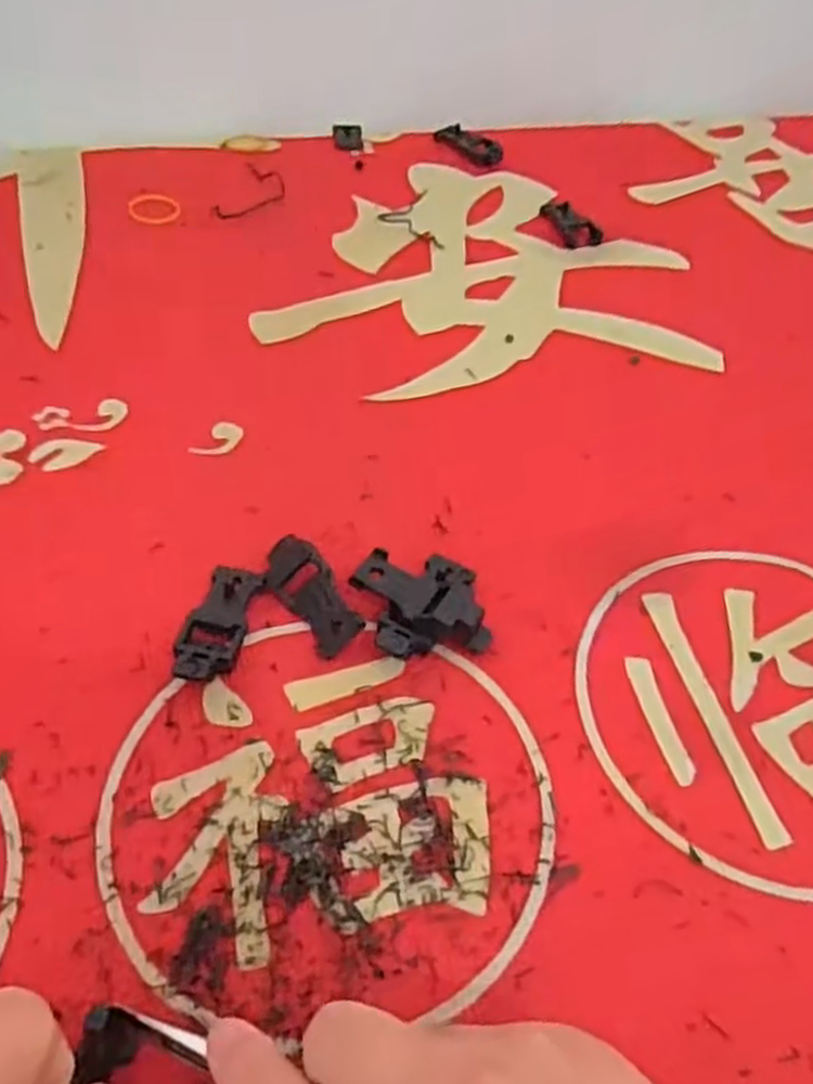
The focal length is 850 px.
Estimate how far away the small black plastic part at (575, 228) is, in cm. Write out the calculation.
Edge pixels: (549, 201), (595, 247)
Physical size ≈ 4.0 cm
Apparent size = √((595 - 549)² + (247 - 201)²) = 65 px
Distance = focal length × physical size / apparent size = 850 × 4.0 / 65 = 52.3 cm
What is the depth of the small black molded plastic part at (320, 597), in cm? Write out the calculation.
Edge pixels: (273, 546), (350, 642)
Physical size ≈ 4.6 cm
Apparent size = √((350 - 273)² + (642 - 546)²) = 123 px
Distance = focal length × physical size / apparent size = 850 × 4.6 / 123 = 31.8 cm
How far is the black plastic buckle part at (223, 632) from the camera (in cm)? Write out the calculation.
Edge pixels: (236, 569), (194, 681)
Physical size ≈ 4.4 cm
Apparent size = √((236 - 194)² + (681 - 569)²) = 120 px
Distance = focal length × physical size / apparent size = 850 × 4.4 / 120 = 31.2 cm
